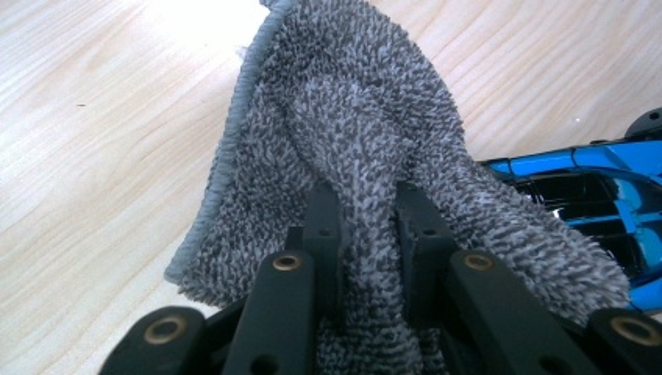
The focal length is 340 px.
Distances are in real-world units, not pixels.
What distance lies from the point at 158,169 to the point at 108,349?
0.082 m

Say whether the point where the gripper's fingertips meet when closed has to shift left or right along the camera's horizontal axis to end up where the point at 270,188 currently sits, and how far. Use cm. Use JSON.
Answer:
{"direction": "left", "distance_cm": 2.8}

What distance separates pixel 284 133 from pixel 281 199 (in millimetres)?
20

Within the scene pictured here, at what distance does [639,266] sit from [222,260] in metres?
0.142

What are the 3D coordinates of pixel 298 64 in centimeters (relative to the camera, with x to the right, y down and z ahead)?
(-1.0, -3.7, 10.2)

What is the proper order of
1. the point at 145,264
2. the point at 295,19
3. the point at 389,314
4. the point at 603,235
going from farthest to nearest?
the point at 145,264 → the point at 603,235 → the point at 295,19 → the point at 389,314

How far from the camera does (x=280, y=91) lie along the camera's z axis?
4.07 inches

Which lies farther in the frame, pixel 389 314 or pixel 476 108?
pixel 476 108

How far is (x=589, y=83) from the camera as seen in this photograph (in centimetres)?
17.1

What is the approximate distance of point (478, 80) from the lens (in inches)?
6.91

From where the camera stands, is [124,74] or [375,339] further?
[124,74]

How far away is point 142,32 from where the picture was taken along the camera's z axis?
20.0 cm

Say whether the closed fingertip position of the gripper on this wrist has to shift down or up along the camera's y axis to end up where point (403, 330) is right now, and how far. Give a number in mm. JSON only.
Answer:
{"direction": "down", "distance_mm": 25}

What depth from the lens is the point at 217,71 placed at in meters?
0.187

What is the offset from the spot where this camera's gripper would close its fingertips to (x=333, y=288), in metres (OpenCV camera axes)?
(-0.009, 0.014, -0.040)

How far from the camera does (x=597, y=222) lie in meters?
0.122

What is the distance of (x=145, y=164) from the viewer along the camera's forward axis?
0.559ft

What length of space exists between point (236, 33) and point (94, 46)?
85 millimetres

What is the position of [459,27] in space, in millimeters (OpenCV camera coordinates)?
(72, -89, 188)

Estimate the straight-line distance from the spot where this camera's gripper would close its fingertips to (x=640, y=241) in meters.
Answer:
0.103

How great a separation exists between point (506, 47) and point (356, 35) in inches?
4.82

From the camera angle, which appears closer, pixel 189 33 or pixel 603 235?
pixel 603 235

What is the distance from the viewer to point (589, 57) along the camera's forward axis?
0.177 meters

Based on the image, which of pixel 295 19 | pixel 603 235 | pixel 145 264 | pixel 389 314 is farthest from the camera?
pixel 145 264

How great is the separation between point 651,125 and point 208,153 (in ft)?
0.642

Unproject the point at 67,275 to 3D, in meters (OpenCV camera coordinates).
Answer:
(-0.121, 0.040, 0.154)

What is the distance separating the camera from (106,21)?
0.204 meters
